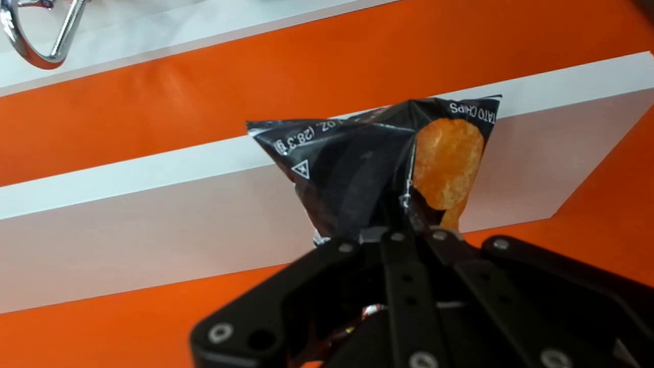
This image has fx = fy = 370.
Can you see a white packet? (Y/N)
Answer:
N
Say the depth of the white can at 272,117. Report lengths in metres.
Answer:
I'd need a view that shows the white can, and this one doesn't.
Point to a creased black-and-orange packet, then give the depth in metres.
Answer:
357,168, 0.150 metres
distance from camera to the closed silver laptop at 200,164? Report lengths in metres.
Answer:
I can't spot any closed silver laptop.
